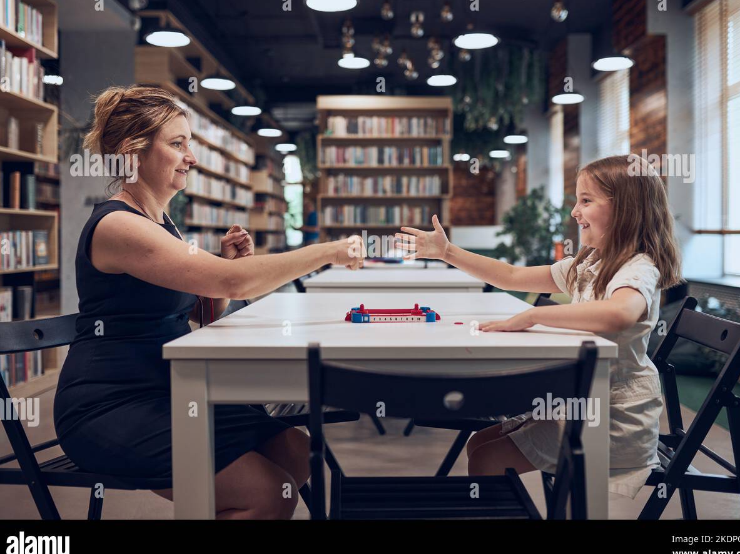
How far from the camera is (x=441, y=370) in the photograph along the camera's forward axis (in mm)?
1204

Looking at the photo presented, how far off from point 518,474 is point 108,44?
619 cm

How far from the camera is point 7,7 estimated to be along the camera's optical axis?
3.91 m

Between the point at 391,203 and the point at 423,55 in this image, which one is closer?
the point at 391,203

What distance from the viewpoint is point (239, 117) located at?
9880 millimetres

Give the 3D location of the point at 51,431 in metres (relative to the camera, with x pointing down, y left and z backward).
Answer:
(0.76, 1.56, -3.19)

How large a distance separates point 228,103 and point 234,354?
858 cm

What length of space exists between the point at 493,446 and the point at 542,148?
10.5 m

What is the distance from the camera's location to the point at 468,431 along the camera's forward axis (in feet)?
6.21

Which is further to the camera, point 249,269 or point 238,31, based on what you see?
point 238,31

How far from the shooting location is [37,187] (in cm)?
714

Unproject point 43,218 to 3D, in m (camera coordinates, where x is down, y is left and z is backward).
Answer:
(-0.42, 2.35, -4.68)

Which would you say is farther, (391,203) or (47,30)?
(391,203)

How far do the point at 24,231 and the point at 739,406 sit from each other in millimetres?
4353

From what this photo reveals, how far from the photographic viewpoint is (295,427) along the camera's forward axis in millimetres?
1812

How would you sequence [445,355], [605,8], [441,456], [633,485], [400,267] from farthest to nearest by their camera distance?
[605,8]
[400,267]
[441,456]
[633,485]
[445,355]

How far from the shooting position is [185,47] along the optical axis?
7.53 metres

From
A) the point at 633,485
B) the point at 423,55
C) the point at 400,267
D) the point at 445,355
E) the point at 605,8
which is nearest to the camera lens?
the point at 445,355

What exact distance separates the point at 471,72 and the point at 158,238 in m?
8.04

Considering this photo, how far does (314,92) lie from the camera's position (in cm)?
1236

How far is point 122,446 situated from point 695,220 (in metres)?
6.03

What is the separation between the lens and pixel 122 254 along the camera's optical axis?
1.41 metres

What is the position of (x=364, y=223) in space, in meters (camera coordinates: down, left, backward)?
(-0.70, 0.06, -8.42)
